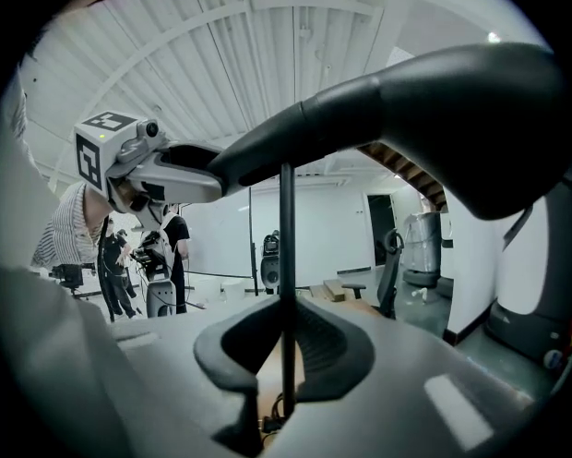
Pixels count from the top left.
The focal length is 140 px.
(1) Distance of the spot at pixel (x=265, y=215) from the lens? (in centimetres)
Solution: 339.3cm
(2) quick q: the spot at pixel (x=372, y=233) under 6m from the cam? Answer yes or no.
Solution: yes
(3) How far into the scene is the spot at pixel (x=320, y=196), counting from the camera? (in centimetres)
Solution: 339.4cm
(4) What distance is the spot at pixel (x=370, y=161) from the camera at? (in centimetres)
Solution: 257.3cm
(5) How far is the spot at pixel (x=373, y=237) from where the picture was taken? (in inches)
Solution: 128.3in
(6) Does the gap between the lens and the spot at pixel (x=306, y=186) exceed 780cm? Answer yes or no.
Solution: no
